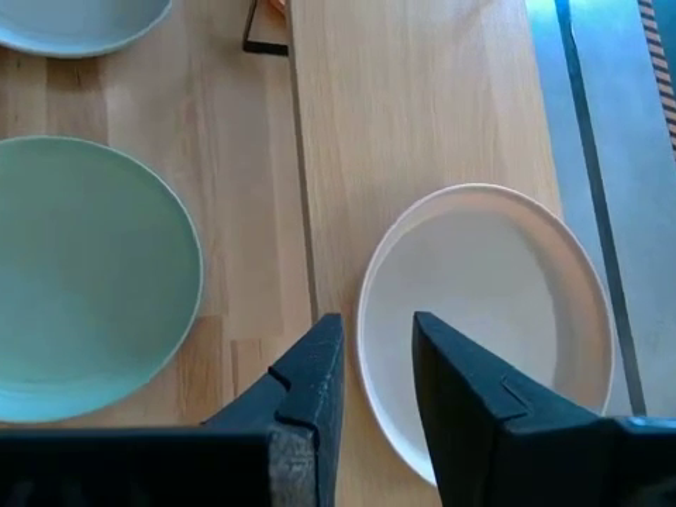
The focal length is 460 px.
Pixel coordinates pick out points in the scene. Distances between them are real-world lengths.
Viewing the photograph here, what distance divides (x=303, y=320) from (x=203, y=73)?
0.783ft

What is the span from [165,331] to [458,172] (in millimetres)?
244

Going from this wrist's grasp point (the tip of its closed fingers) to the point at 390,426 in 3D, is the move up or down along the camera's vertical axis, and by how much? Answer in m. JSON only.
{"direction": "down", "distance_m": 0.076}

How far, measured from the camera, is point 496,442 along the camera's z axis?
0.06m

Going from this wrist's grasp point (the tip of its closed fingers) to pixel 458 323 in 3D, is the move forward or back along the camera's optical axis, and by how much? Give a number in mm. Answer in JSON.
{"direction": "forward", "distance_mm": 182}

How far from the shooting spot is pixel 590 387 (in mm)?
298

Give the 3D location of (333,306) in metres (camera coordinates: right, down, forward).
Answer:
(-0.003, 0.030, 0.262)

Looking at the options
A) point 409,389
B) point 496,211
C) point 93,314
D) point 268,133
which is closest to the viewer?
point 409,389

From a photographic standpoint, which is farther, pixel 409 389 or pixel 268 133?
pixel 268 133

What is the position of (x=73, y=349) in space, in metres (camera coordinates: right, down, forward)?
(-0.193, 0.070, 0.331)

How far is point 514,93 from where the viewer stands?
0.34 meters

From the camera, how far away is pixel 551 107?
180.1 cm

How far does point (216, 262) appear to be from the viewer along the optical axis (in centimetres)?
38.6

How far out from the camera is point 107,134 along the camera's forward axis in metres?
0.37

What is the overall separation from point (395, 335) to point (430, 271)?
0.05 m

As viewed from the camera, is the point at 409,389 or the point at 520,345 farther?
the point at 520,345

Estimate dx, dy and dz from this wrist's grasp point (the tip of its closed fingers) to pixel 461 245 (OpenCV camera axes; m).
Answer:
(0.069, -0.024, 0.187)

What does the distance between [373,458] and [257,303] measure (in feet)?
0.59

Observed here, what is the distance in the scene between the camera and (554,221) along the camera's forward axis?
11.76 inches

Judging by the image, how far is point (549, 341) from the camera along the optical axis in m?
0.31

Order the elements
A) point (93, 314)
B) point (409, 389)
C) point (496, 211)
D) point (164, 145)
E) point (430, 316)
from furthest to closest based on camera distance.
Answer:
point (164, 145) → point (93, 314) → point (496, 211) → point (409, 389) → point (430, 316)

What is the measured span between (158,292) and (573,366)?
305mm

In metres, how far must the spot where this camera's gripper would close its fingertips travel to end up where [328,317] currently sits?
0.01

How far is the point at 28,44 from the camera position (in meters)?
0.34

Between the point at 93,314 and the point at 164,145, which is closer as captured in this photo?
the point at 93,314

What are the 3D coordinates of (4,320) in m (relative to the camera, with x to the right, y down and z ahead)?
(-0.235, 0.047, 0.318)

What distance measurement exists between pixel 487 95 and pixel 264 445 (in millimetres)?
342
